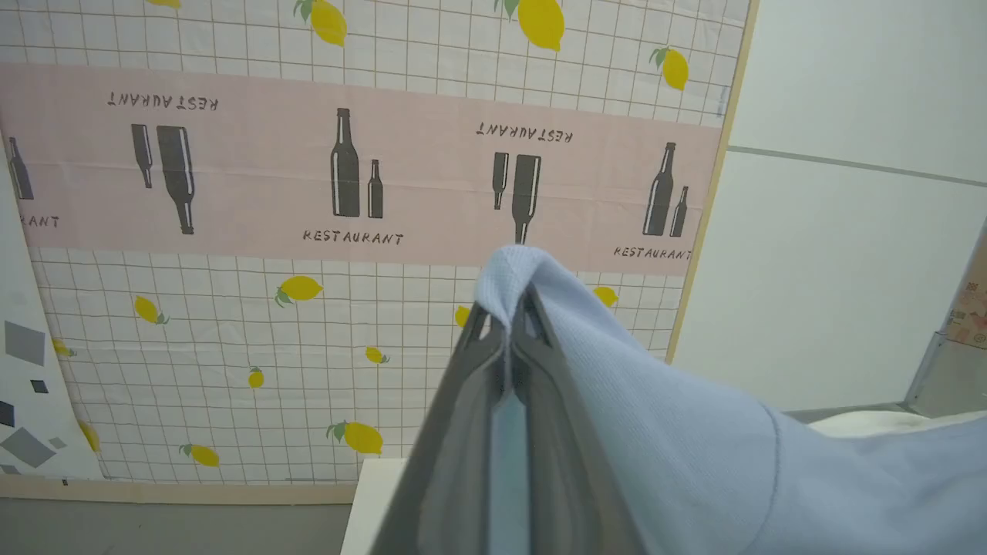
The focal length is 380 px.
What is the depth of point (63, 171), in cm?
56.1
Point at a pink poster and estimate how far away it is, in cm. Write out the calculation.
Position in the image: (180, 163)
Opposite edges: (352, 260), (360, 87)
Apparent size = √((360 - 352)² + (260 - 87)²) = 173 px
Physical size ≈ 28.0 cm
Distance from the camera = focal length · physical size / apparent size = 380 · 28.0 / 173 = 61.5 cm
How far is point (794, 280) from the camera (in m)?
1.014
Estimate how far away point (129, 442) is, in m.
0.726
